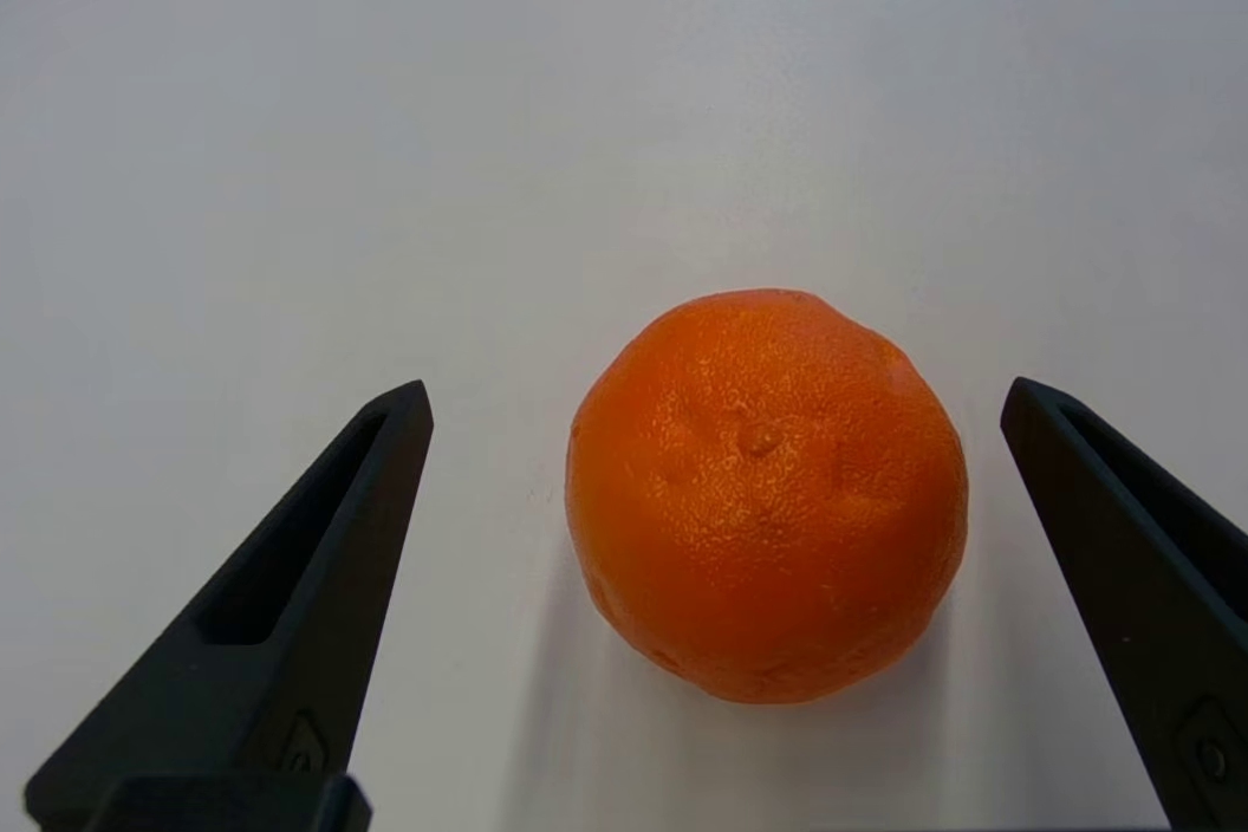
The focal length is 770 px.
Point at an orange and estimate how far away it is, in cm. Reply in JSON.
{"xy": [765, 496], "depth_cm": 11.2}
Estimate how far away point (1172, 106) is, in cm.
21.5
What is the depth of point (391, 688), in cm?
18.2
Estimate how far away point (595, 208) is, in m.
0.229
